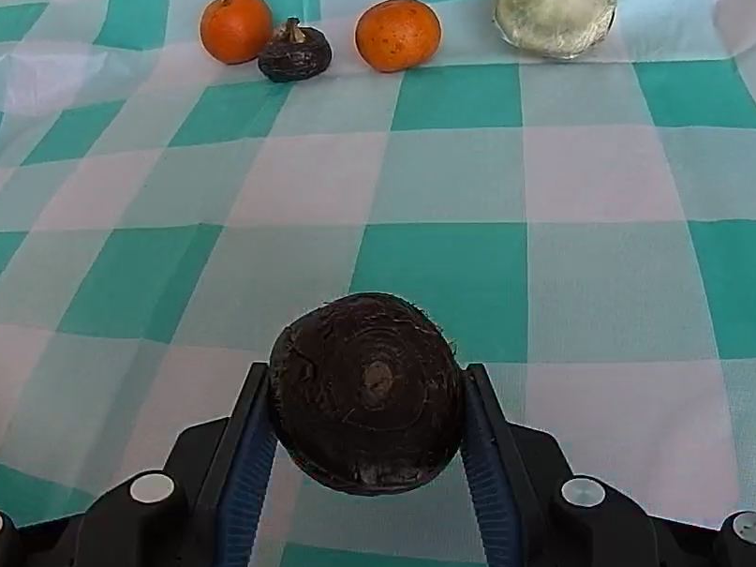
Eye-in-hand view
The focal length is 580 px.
If this image loads line by line from the bottom up, which of the pale wrapped fruit located at (555, 12) or the dark round fruit located at (368, 410) appears on screen first?
Answer:
the dark round fruit
Counting the pale wrapped fruit located at (555, 12) and the dark round fruit located at (368, 410), how many lie further right in the image than the dark round fruit located at (368, 410): none or one?
Answer:
one
Imagine walking toward the camera from a point far beyond both objects along its line of sight. Which would you reach first, the pale wrapped fruit located at (555, 12) or the dark round fruit located at (368, 410)?
Answer:
the pale wrapped fruit
Suppose a radar at the camera lens pinged once. Would the echo off the small dark fruit located at (295, 54) arrive after the echo off the dark round fruit located at (368, 410)?
Answer:
yes
Would a hand coming straight in from the right edge of the frame pass the pale wrapped fruit located at (555, 12)'s horizontal position before reaching the small dark fruit located at (295, 54)'s?
Answer:
yes
